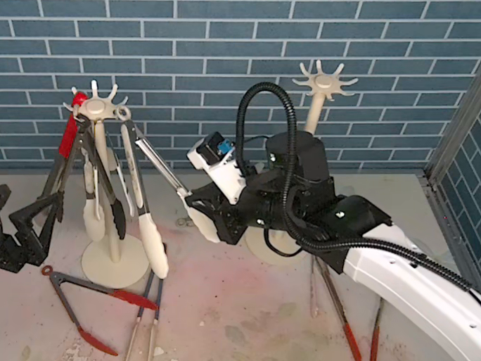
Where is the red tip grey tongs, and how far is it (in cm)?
(135, 299), 100.2 cm
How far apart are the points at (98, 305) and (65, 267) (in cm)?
11.5
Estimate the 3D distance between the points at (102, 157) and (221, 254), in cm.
38.7
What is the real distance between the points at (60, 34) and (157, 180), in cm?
42.5
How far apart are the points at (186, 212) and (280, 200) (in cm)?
20.9
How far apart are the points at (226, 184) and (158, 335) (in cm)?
39.7
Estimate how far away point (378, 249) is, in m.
0.54
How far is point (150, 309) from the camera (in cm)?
98.2
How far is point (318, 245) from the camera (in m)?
0.58
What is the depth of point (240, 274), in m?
1.06
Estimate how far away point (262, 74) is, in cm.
106.7
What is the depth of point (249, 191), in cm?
68.7
